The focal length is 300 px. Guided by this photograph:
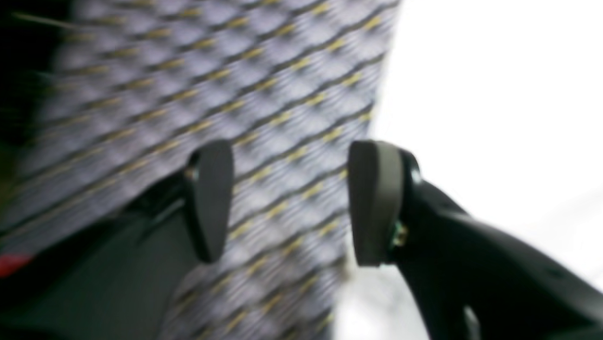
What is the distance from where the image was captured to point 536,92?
196 millimetres

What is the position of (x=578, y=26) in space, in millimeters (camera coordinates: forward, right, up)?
(195, 181, 93)

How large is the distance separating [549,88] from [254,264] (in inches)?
9.01

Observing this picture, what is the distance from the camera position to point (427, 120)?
203 mm

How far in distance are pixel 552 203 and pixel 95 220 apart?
319 millimetres

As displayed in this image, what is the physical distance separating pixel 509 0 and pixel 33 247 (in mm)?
388

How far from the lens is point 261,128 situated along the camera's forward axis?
0.698 feet

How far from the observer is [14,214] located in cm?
22.4

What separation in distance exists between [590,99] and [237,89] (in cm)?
23.5

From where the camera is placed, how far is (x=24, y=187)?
0.738 feet

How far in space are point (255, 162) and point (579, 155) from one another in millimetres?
212

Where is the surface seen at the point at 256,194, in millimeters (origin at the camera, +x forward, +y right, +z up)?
(209, -32, -17)

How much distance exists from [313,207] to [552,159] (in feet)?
0.52

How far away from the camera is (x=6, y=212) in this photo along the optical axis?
0.22 meters

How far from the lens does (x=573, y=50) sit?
0.639 feet

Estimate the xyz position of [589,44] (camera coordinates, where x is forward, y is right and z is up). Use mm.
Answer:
(194, 187, 81)

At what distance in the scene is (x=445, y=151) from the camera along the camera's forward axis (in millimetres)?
200

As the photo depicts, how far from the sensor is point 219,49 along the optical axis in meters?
0.22
